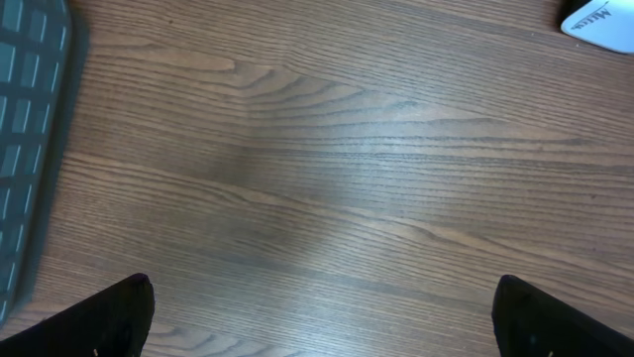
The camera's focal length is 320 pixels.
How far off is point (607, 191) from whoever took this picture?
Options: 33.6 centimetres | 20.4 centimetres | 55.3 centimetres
33.6 centimetres
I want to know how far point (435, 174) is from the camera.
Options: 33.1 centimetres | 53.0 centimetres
33.1 centimetres
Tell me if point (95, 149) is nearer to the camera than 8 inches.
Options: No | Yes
No
